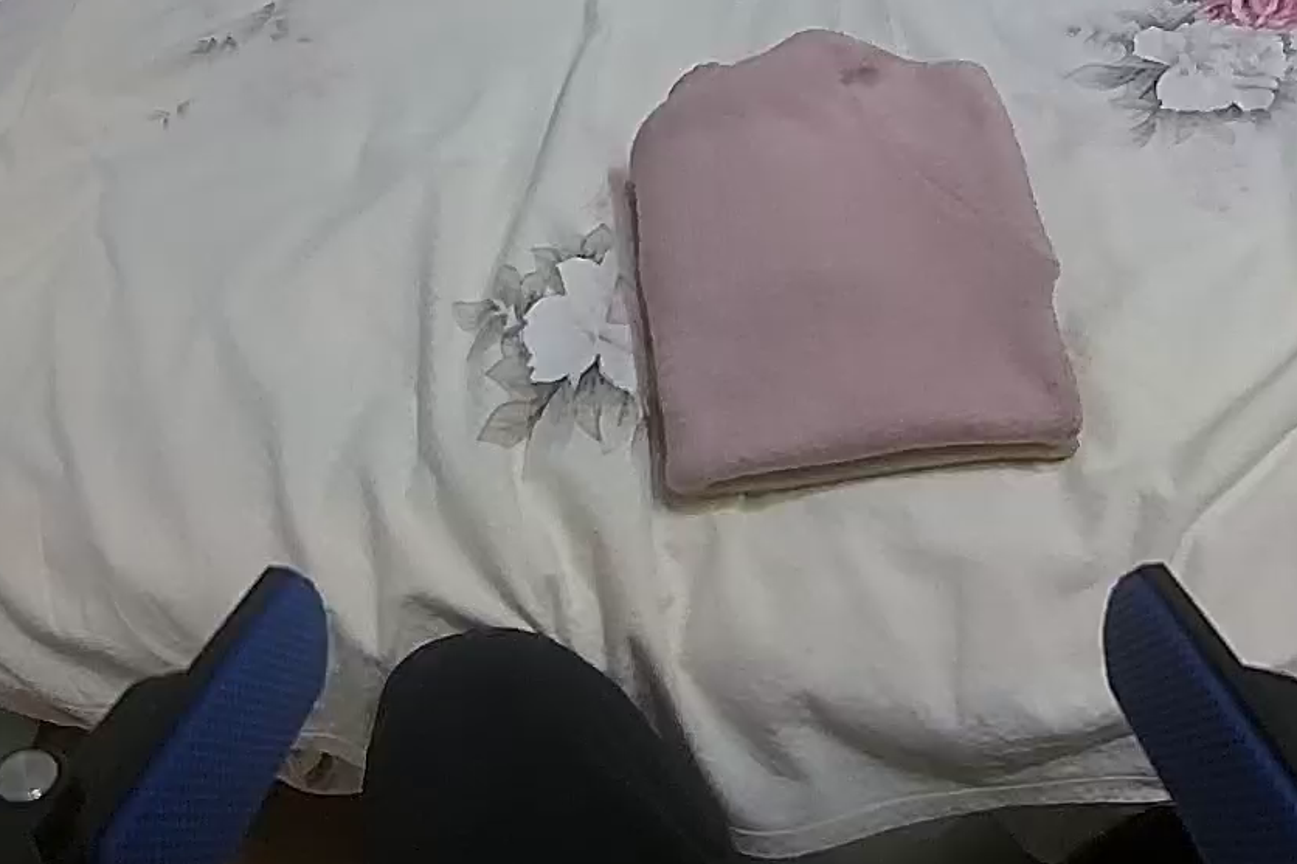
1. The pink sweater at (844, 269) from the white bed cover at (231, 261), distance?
37.5 centimeters.
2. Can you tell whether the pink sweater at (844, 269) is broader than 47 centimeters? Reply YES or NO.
NO.
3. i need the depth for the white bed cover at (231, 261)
54.1 centimeters.
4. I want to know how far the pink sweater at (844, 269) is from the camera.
48.4 centimeters.
